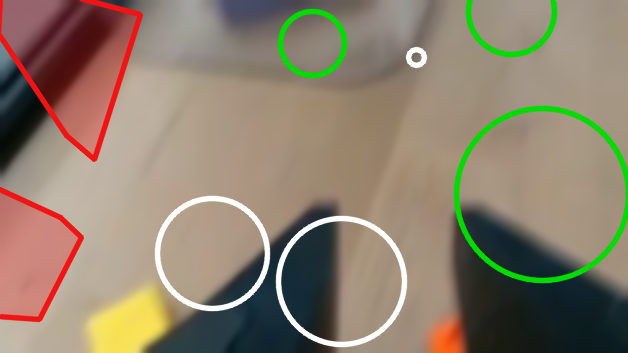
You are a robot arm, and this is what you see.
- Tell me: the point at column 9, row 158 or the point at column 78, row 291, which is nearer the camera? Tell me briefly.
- Looks like the point at column 78, row 291.
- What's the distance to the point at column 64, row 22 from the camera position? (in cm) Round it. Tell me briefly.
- It's roughly 32 cm from the lens.
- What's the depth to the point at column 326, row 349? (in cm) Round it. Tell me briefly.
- I'd say 9 cm.
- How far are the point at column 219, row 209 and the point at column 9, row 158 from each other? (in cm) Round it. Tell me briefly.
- It comes to 10 cm.
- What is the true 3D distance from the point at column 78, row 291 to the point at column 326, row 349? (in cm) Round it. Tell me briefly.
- Roughly 18 cm.
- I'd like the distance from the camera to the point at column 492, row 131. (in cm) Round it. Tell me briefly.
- It's roughly 25 cm from the lens.
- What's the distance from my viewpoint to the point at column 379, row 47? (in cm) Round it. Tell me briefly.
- The point at column 379, row 47 sits about 29 cm away.
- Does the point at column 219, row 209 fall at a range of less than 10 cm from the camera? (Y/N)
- N.
